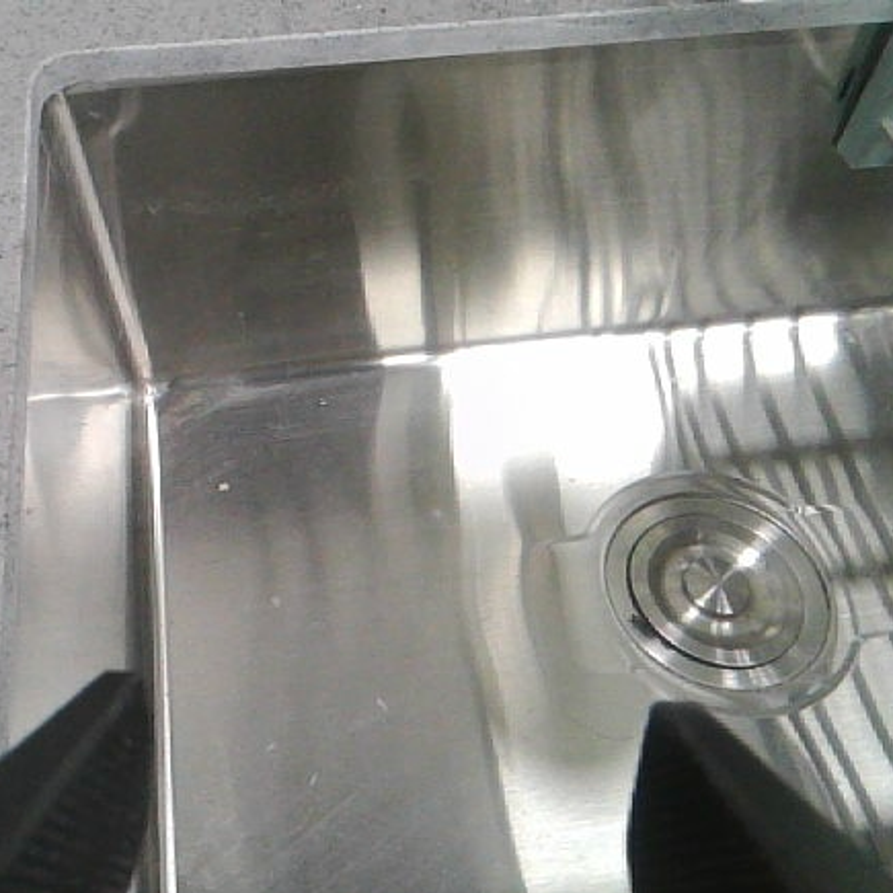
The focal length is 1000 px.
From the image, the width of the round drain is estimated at 11.3cm.
